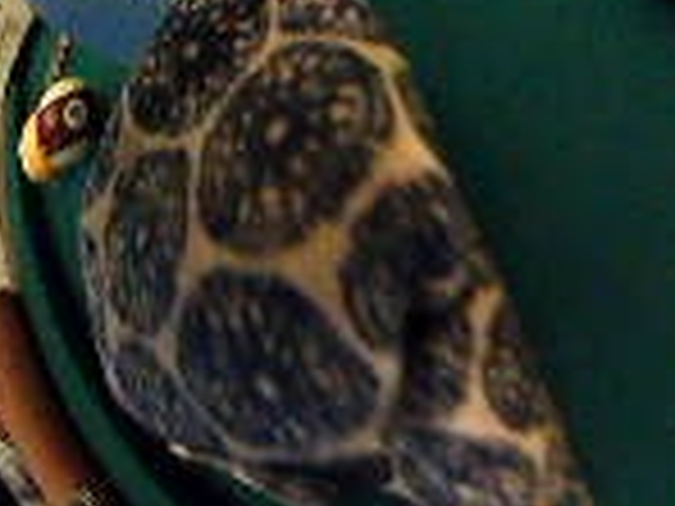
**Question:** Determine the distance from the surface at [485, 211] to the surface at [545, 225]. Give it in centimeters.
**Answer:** ~2.0 centimeters

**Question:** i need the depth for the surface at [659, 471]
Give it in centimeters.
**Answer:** ~8.8 centimeters

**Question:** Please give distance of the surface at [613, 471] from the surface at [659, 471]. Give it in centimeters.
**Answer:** ~1.9 centimeters

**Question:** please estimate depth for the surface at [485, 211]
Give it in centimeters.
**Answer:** ~11.6 centimeters

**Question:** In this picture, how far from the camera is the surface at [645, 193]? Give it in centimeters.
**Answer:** ~8.8 centimeters

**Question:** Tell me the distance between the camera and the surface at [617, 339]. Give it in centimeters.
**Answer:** ~9.4 centimeters

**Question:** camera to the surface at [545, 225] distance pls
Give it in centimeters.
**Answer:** ~10.7 centimeters

